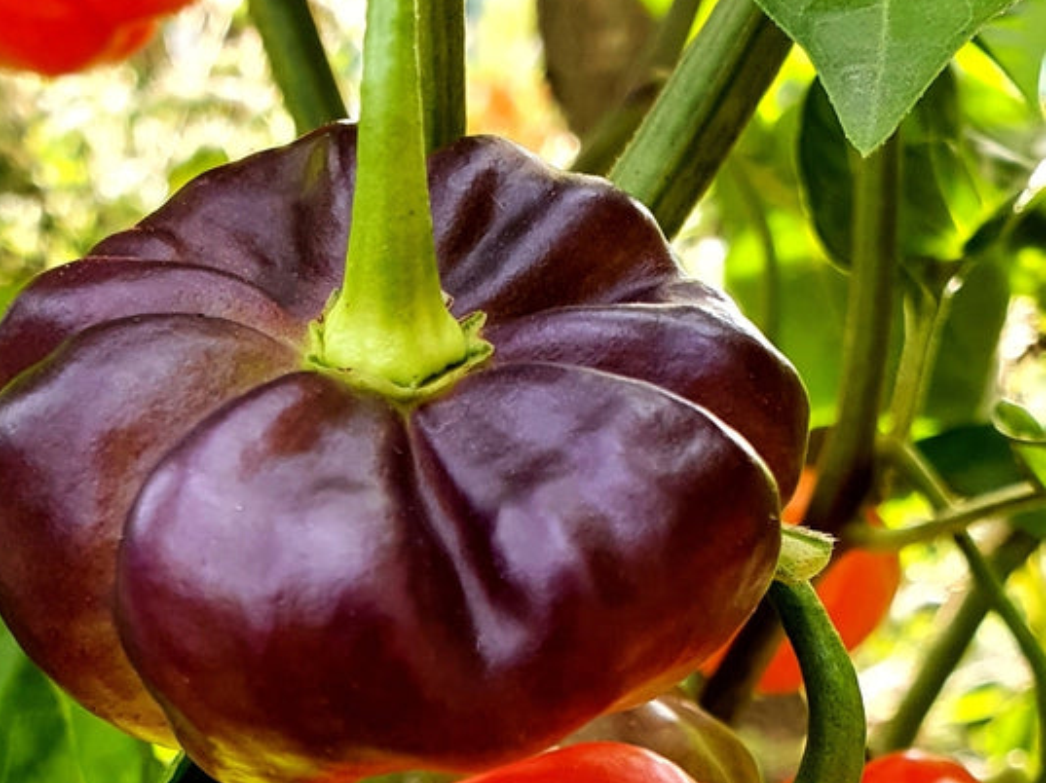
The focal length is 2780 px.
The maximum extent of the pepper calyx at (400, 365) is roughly 12 millimeters.
